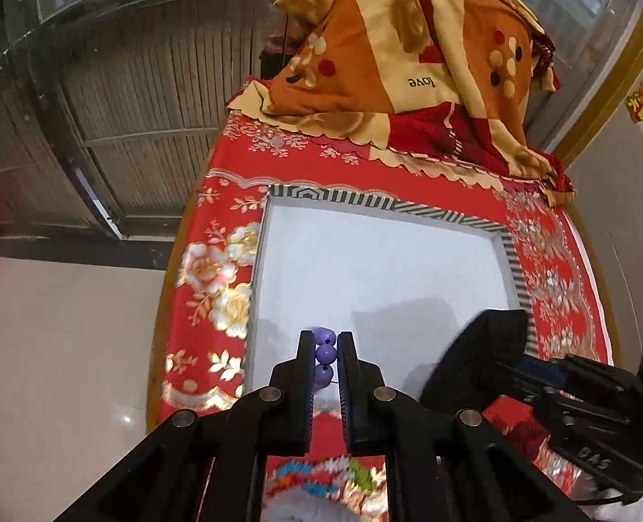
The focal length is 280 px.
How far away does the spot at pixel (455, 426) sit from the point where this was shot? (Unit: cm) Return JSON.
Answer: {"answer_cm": 6.1}
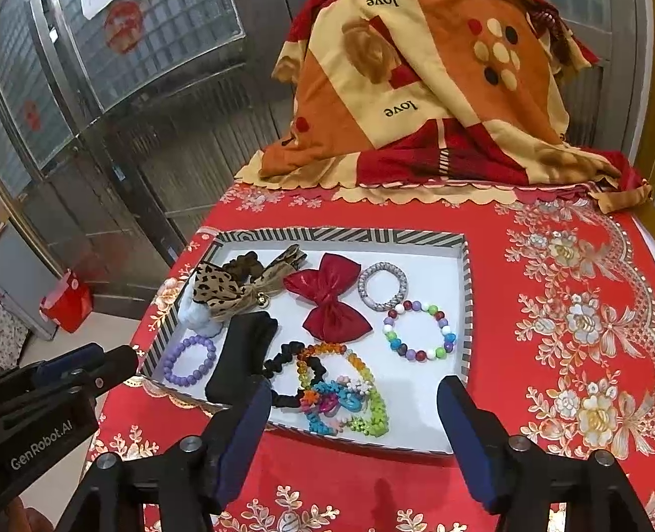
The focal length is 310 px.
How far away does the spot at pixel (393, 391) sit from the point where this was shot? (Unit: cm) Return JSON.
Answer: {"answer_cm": 25.1}
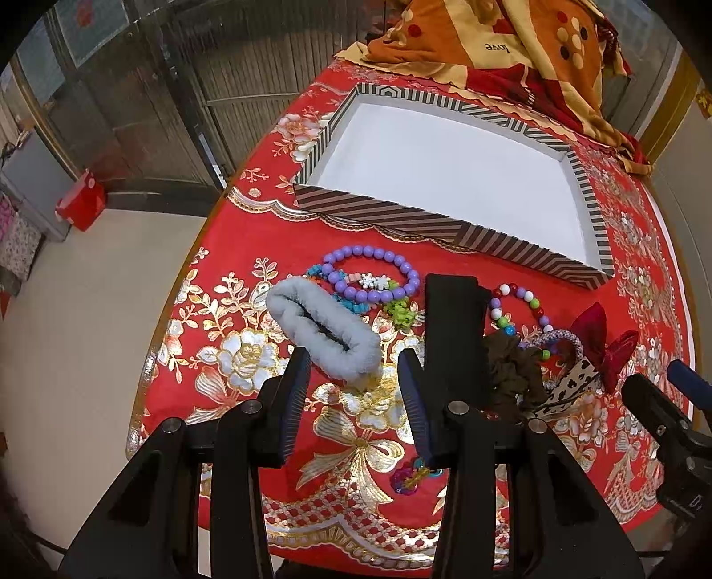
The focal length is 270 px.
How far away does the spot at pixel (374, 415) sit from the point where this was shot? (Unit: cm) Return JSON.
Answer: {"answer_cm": 18.2}
